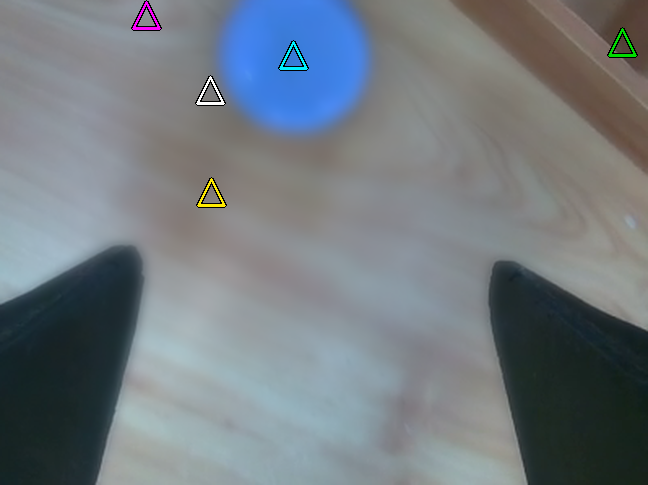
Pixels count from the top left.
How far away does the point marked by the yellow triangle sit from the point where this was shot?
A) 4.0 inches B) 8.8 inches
B) 8.8 inches
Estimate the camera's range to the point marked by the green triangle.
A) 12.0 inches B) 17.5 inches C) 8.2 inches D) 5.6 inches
C) 8.2 inches
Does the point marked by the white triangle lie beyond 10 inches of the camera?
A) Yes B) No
B) No
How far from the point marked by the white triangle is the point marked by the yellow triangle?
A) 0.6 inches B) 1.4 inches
B) 1.4 inches
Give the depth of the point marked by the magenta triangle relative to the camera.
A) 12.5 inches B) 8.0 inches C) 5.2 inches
B) 8.0 inches
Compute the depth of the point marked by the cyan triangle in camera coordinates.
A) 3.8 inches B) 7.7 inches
B) 7.7 inches
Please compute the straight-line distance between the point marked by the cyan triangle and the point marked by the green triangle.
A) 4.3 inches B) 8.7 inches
A) 4.3 inches
